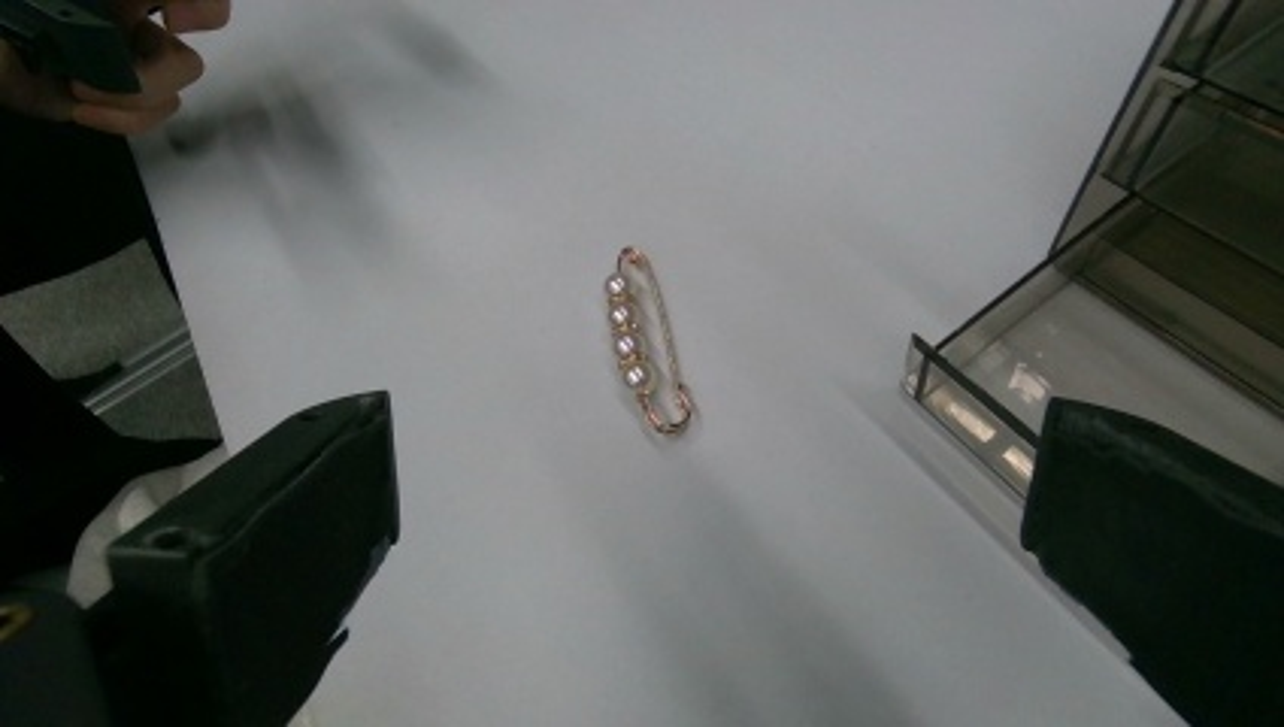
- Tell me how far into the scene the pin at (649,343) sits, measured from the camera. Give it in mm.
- approximately 225 millimetres
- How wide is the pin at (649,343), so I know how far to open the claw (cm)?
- approximately 2.1 centimetres
